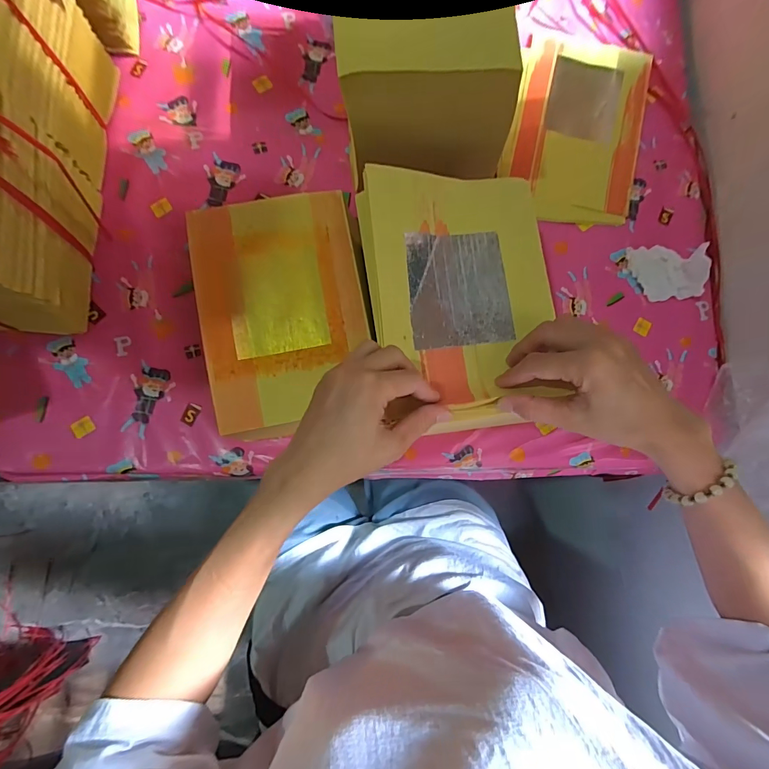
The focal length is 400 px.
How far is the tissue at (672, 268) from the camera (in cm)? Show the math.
Endpoints: (623, 272), (710, 267)
Physical size: about 10.6 cm
Size in pixels = sqrt((710 - 623)^2 + (272 - 267)^2) = 87 px
Distance from the camera = focal length * physical size / size in pixels = 400 * 10.6 / 87 = 48.7 cm
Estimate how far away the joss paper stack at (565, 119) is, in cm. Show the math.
Endpoints: (589, 43), (557, 222)
Physical size: about 23.0 cm
Size in pixels = sqrt((589 - 557)^2 + (222 - 43)^2) = 182 px
Distance from the camera = focal length * physical size / size in pixels = 400 * 23.0 / 182 = 50.5 cm
